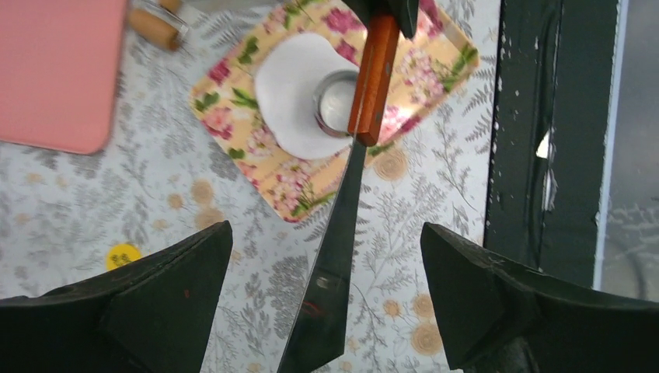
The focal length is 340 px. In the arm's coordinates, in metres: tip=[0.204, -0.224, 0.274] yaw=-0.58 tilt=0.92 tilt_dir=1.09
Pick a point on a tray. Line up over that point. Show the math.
Tray: at (296, 183)
Where the gripper would land: (356, 213)
Gap right in the image ~ -0.072 m
Gap up in the image ~ 0.037 m
Image right, in the arm's axes = (cos(yaw), sin(yaw)) = (cos(-0.58), sin(-0.58)) = (0.836, -0.548)
Image up, in the arm's axes = (-sin(yaw), cos(yaw)) = (0.548, 0.836)
Move = gap right * image right + gap up * image up = -0.072 * (0.836, -0.548) + 0.037 * (0.548, 0.836) = (-0.040, 0.070) m
Goal = tip + move = (0.204, -0.224) + (-0.040, 0.070) = (0.164, -0.154) m
Distance to move = sqrt((-0.040)**2 + 0.070**2) = 0.081 m
Already lined up (within 0.02 m)? 0.081 >= 0.02, so no
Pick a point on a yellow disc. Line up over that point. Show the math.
Yellow disc: at (124, 254)
Where the gripper would land: (356, 213)
Gap right in the image ~ -0.302 m
Gap up in the image ~ -0.056 m
Image right, in the arm's axes = (cos(yaw), sin(yaw)) = (cos(-0.58), sin(-0.58)) = (0.836, -0.548)
Image up, in the arm's axes = (-sin(yaw), cos(yaw)) = (0.548, 0.836)
Move = gap right * image right + gap up * image up = -0.302 * (0.836, -0.548) + (-0.056) * (0.548, 0.836) = (-0.283, 0.119) m
Goal = tip + move = (0.204, -0.224) + (-0.283, 0.119) = (-0.079, -0.105) m
Distance to move = sqrt((-0.283)**2 + 0.119**2) = 0.307 m
Already lined up (within 0.02 m)? 0.307 >= 0.02, so no
